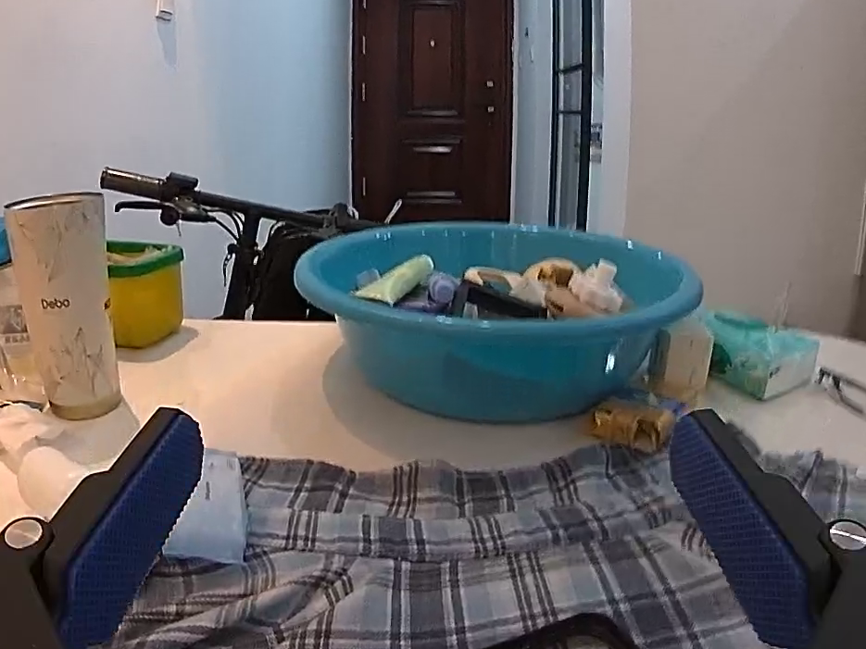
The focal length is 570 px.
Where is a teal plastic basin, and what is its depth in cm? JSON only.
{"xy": [498, 355], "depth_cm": 35.2}
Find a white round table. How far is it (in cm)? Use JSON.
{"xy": [262, 364], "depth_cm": 49.7}
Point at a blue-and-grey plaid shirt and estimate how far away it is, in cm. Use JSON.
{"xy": [401, 558], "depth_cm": 25.8}
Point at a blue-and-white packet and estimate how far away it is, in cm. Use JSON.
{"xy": [211, 507], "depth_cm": 24.7}
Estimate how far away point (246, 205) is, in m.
0.84
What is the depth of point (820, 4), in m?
1.43
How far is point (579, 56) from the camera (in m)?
2.55
